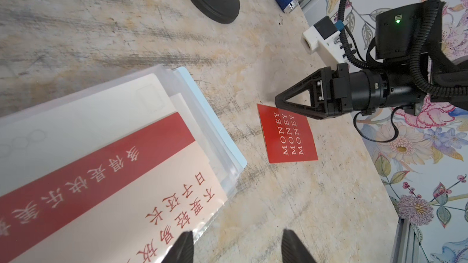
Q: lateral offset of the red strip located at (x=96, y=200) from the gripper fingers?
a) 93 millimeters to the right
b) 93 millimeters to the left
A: b)
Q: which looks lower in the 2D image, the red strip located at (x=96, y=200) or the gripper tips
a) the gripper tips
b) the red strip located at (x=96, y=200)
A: a)
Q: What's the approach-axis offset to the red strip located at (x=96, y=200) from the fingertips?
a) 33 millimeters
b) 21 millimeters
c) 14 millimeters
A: a)
